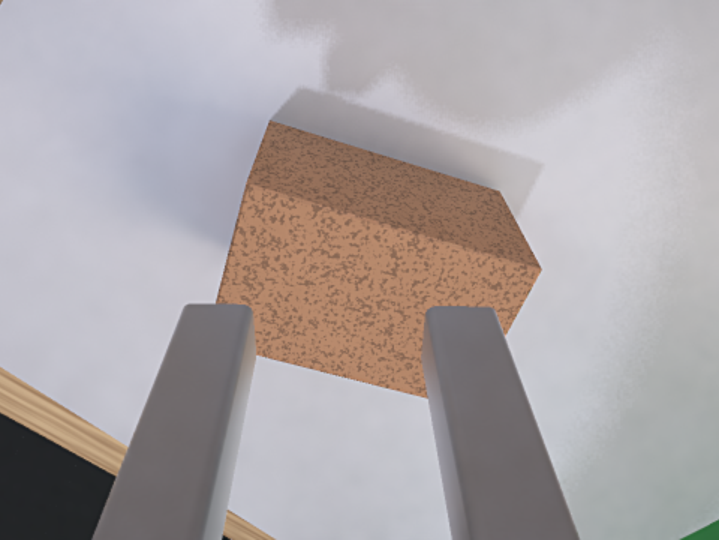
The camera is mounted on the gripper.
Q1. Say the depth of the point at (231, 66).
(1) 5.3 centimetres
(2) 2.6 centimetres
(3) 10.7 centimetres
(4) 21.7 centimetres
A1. 4

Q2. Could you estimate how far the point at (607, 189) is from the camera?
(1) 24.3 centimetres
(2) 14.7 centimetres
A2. 1

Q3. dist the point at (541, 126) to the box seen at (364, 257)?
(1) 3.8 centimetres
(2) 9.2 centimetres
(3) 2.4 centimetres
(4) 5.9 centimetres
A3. 2

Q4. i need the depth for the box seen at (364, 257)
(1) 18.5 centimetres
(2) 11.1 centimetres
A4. 1

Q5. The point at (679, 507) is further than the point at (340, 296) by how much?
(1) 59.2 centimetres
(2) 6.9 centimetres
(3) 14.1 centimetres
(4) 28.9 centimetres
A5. 3

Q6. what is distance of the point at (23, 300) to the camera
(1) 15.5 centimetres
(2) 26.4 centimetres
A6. 2

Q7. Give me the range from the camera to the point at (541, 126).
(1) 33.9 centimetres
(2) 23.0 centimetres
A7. 2

